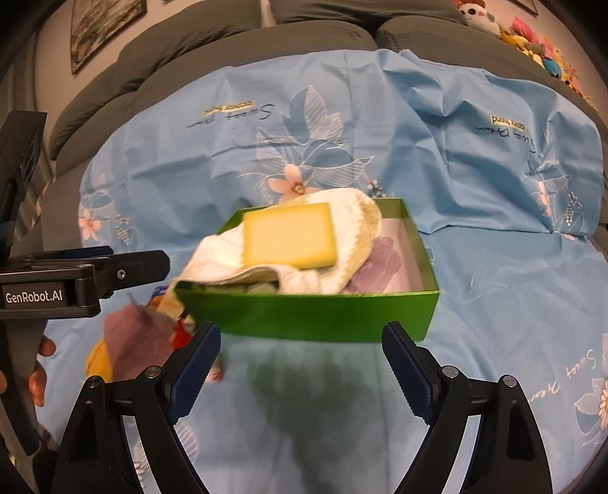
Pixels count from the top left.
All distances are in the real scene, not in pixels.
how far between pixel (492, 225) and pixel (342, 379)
40.5 cm
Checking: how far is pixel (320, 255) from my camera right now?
21.7 cm
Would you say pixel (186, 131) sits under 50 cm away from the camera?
yes
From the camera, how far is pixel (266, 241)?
22.6 cm
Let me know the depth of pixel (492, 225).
34.1 cm
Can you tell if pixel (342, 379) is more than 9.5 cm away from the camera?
yes
